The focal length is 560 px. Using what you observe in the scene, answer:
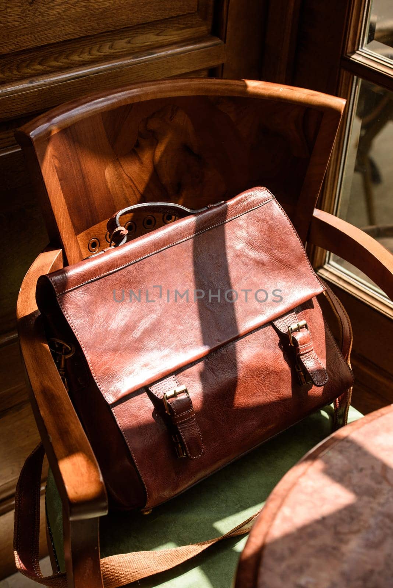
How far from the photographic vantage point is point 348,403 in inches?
40.6

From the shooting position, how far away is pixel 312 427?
104 cm

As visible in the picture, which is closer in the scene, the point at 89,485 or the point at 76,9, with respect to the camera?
the point at 89,485

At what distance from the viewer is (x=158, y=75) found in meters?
1.19

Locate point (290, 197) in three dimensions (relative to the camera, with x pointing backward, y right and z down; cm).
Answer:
(-111, 18, -19)

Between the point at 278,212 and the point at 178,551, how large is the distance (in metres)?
0.58

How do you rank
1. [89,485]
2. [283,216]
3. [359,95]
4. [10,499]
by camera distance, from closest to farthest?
[89,485], [283,216], [359,95], [10,499]

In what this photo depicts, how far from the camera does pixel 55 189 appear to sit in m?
0.89

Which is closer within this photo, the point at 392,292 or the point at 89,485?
the point at 89,485

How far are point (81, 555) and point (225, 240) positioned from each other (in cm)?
52

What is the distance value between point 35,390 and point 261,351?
37 centimetres

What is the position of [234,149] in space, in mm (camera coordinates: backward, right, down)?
(-1079, 73, -278)

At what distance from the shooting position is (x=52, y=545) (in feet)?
3.16

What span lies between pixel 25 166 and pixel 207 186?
1.17 feet

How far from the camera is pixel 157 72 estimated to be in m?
1.19

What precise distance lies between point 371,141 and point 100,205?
663 mm

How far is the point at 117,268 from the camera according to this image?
0.87 metres

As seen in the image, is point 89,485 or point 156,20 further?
point 156,20

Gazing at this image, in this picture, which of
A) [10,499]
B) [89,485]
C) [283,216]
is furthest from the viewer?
[10,499]

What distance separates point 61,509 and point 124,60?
863 mm

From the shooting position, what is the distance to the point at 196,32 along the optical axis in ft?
3.95

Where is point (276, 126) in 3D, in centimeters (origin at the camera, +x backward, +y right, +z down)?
(-106, 15, -31)

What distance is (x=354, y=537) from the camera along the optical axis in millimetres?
510
